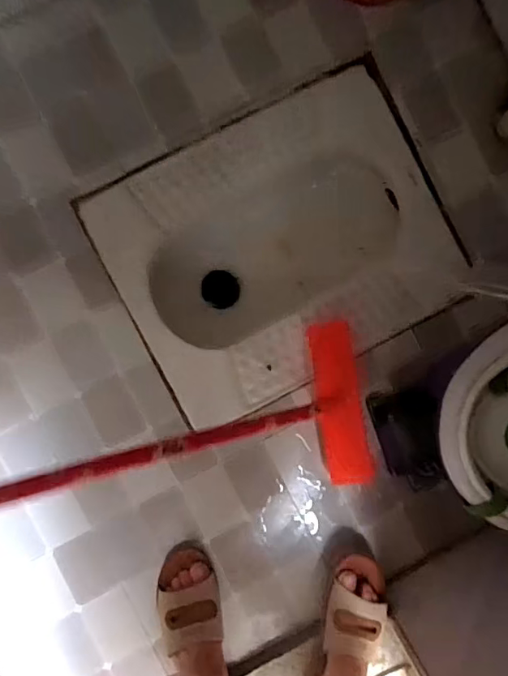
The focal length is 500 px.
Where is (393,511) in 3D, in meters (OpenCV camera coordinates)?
(0.225, 0.278, 0.809)

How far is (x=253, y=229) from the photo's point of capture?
882 millimetres

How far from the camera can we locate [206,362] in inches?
31.75

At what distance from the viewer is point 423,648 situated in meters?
0.648

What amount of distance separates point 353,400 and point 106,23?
678mm

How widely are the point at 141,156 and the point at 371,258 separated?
0.420 meters

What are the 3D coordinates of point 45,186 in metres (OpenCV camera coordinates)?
(-0.318, -0.232, 0.772)

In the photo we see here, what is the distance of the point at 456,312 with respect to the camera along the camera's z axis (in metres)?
0.838

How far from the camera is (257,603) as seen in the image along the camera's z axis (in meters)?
0.800

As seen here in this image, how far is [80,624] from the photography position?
783mm

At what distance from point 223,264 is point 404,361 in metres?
0.357

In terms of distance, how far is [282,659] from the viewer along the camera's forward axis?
2.593ft

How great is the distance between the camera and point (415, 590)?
0.754 metres

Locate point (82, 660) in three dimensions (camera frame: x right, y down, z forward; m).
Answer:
(-0.265, 0.497, 0.778)

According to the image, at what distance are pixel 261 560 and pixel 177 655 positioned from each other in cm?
17.8

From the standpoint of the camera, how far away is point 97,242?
793 millimetres

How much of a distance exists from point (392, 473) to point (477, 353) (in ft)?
0.961

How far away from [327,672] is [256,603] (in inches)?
5.86
